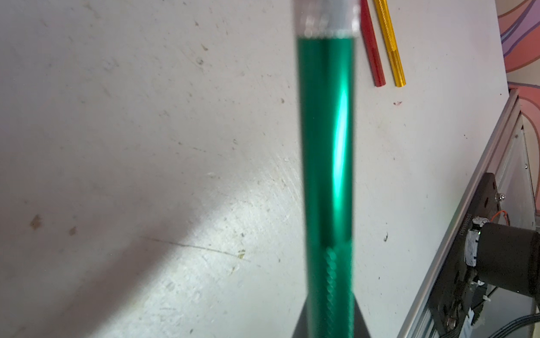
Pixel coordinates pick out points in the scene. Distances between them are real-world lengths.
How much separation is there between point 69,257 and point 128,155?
3.5cm

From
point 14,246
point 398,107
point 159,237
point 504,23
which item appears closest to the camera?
point 14,246

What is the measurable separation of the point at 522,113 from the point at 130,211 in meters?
0.601

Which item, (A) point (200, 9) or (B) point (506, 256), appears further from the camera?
(B) point (506, 256)

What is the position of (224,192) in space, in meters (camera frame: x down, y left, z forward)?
(0.010, 0.019, 0.141)

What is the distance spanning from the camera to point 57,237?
0.111m

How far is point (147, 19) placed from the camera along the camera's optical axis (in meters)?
0.119

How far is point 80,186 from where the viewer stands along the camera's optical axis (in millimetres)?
113

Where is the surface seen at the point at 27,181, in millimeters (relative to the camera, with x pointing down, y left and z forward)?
(3, 72, 106)

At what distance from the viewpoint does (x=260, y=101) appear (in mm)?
147

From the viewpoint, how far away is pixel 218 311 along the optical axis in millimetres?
144

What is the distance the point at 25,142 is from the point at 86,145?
0.57 inches

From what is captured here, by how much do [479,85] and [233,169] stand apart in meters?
0.341

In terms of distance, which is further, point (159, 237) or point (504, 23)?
point (504, 23)

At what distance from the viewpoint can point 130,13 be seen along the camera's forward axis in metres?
0.116

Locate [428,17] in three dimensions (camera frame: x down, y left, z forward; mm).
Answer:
(-133, -148, 236)

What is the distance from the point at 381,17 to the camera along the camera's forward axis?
0.191 meters

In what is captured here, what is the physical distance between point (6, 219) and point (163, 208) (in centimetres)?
4.2

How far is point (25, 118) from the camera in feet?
0.343

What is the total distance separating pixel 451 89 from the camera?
27.0cm

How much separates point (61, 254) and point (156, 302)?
0.037 metres

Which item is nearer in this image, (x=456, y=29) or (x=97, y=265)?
(x=97, y=265)

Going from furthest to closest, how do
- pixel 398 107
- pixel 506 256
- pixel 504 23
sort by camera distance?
pixel 504 23 > pixel 506 256 > pixel 398 107
